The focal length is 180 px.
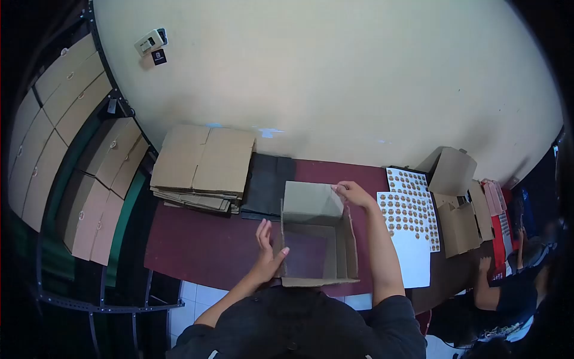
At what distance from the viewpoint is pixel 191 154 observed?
663mm

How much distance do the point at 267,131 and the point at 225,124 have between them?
195 millimetres

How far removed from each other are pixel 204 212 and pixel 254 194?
0.746 ft

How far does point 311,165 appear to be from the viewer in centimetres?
91.7

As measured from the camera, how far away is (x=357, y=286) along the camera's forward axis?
0.617 metres

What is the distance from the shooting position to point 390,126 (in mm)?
733

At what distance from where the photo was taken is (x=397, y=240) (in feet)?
2.317

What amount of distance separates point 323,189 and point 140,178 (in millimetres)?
1179

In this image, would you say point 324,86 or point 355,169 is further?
point 355,169

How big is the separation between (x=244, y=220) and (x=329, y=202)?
37.6 cm

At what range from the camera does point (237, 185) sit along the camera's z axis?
0.603 meters

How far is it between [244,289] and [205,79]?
86.4cm

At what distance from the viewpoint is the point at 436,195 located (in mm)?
858

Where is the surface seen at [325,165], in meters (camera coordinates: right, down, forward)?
(0.181, -0.085, 0.924)

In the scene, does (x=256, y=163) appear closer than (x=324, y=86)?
No

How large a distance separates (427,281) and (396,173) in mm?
612

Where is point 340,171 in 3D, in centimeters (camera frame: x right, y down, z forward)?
(25.9, -5.4, 91.6)

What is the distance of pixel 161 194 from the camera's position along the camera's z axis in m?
0.669

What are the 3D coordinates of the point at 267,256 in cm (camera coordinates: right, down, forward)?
(-5.4, 18.0, 41.7)

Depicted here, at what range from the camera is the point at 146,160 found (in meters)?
0.921
